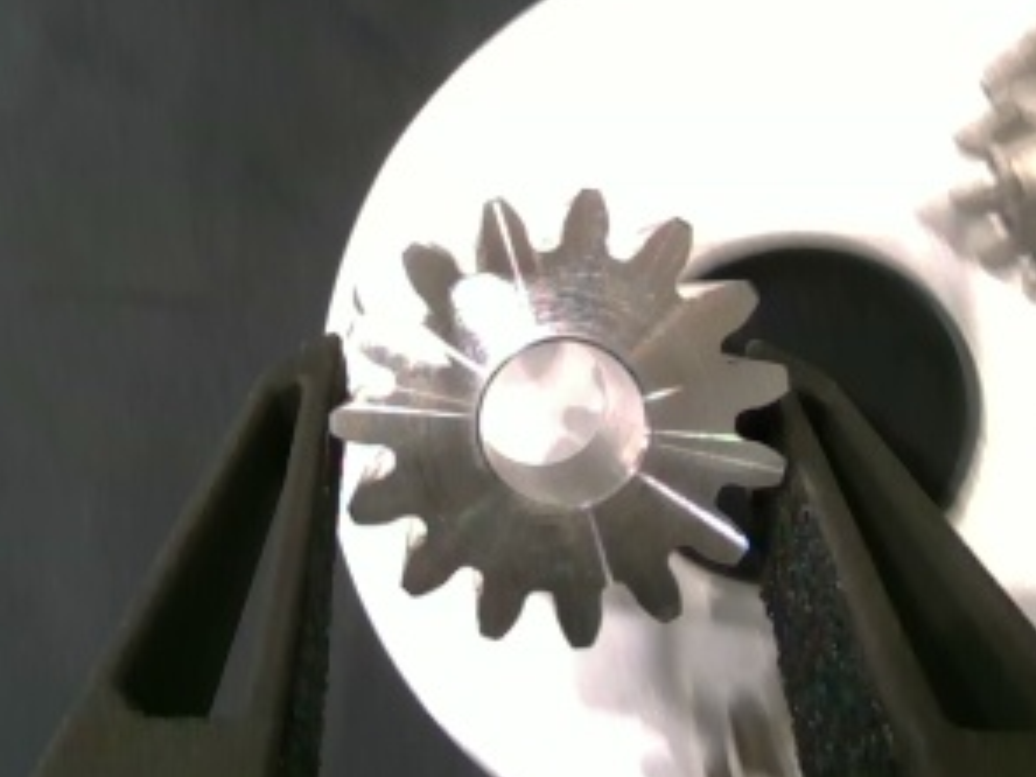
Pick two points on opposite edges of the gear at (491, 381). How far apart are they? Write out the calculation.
Physical span ≈ 3.6 cm
Edge pixels: (360, 316), (717, 495)
Apparent span = √((717 − 360)² + (495 − 316)²) = 399 px
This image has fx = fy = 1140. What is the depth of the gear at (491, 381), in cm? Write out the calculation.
Distance from the camera = focal length × physical span ÷ apparent span = 1140 × 3.6 ÷ 399 = 10.3 cm
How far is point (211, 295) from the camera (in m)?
0.186
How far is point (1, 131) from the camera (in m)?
0.191
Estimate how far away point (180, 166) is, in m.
0.185
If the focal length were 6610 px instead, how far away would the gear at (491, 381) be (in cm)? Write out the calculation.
Distance from the camera = focal length × physical span ÷ apparent span = 6610 × 3.6 ÷ 399 = 59.6 cm
